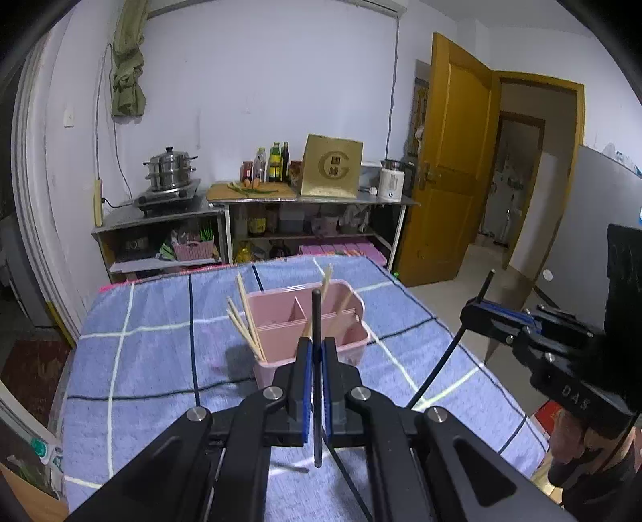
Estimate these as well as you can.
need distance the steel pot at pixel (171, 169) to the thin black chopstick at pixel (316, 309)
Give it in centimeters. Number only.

128.4

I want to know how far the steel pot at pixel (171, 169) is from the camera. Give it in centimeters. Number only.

99.2

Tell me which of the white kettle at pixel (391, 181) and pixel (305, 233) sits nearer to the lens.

white kettle at pixel (391, 181)

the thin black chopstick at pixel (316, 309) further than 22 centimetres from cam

no

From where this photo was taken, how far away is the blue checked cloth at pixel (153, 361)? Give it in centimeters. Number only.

34.2

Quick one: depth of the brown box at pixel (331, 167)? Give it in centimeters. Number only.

113.0

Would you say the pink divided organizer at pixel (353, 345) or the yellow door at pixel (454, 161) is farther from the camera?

yellow door

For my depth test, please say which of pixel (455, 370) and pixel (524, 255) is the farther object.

pixel (524, 255)

